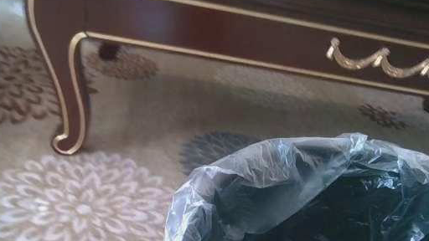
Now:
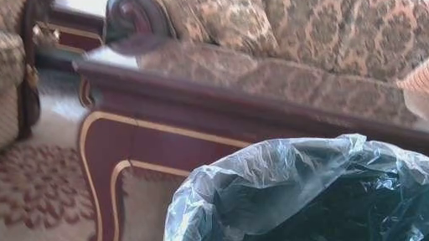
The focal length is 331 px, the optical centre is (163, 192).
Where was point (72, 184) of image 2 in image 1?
[37, 83]
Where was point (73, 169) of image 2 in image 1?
[37, 69]
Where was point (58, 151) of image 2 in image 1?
[20, 52]
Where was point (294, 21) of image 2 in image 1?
out of view
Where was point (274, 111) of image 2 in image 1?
out of view
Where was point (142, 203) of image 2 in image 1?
[112, 99]
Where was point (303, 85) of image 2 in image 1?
out of view
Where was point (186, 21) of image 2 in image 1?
out of view
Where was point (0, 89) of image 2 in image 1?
out of view
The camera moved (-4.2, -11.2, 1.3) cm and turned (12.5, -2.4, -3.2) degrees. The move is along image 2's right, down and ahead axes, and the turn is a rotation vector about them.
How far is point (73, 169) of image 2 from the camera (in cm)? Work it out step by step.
Same point in image 1: (37, 69)
Lens distortion: small
With the camera's turn undone = (37, 69) rotated by (-12.5, 2.4, 3.2) degrees = (64, 141)
Disparity in y = 141 - 169 = -28 px
Pixels from centre = 141 - 192 = -51 px
Depth = (focal length * move down - pixels from centre * move ahead) / disparity = (331 * (-11.2) - (-51) * 1.3) / (-28) = (-3707.2 - (-66.3)) / (-28) = -3640.9 / (-28) = 130.0 cm
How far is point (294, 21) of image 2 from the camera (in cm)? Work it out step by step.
Same point in image 1: out of view, so can't triangulate
Estimated depth: about 208.2 cm
